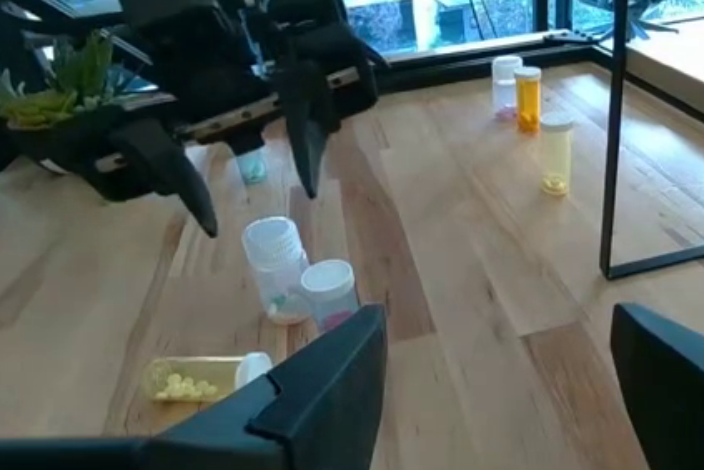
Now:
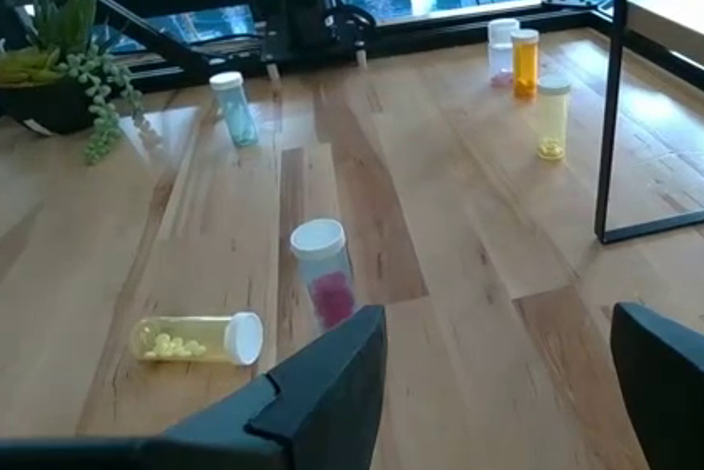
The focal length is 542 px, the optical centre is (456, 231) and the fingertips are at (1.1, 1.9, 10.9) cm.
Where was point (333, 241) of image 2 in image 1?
[343, 282]
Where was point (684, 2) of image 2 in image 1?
[682, 46]
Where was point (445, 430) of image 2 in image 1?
[453, 469]
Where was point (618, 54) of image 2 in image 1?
[618, 95]
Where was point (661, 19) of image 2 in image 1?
[659, 64]
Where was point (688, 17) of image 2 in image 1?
[685, 62]
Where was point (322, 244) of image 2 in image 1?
[331, 285]
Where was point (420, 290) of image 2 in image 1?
[427, 327]
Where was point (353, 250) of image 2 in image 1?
[361, 289]
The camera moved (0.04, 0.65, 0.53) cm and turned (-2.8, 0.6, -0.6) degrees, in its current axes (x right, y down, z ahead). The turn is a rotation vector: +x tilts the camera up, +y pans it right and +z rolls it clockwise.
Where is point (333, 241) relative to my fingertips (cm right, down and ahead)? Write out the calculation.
Match in image 1: (343, 282)
Lens distortion: small
Corrected for the turn = (343, 282) rotated by (2.8, -0.6, 0.6) degrees = (337, 254)
Disparity in y = 254 - 241 = 13 px
Pixels from centre = 254 - 231 = 23 px
Depth = (focal length * move down - pixels from centre * move ahead) / disparity = (542 * 0.65 - 23 * 0.53) / 13 = (352.3 - 12.19) / 13 = 340.11 / 13 = 26.2 cm
Right of the camera = (x - centre x) * depth / focal length = (333 - 456) * 26.2 / 542 = -5.9 cm
Down from the camera = (y - centre y) * depth / focal length = (241 - 231) * 26.2 / 542 = 0.5 cm
From the fingertips = (right, down, depth) - fingertips = (-5.9, 0.5, 26.2) - (1.1, 1.9, 10.9) = (-7.0, -1.4, 15.3) cm
Would closing now pinch that exact spot? no
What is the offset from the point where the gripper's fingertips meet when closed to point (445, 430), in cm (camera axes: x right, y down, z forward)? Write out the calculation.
Match in image 1: (453, 469)
Lens distortion: small
Corrected for the turn = (453, 469) rotated by (2.8, -0.6, 0.6) degrees = (445, 438)
Disparity in y = 438 - 430 = 8 px, too small to triangulate
Depth by eye: about 24.2 cm
Right of the camera = (x - centre x) * depth / focal length = (445 - 456) * 24.2 / 542 = -0.5 cm
Down from the camera = (y - centre y) * depth / focal length = (430 - 231) * 24.2 / 542 = 8.9 cm
From the fingertips = (right, down, depth) - fingertips = (-0.5, 8.9, 24.2) - (1.1, 1.9, 10.9) = (-1.6, 7.0, 13.3) cm
Would closing now pinch that exact spot? no
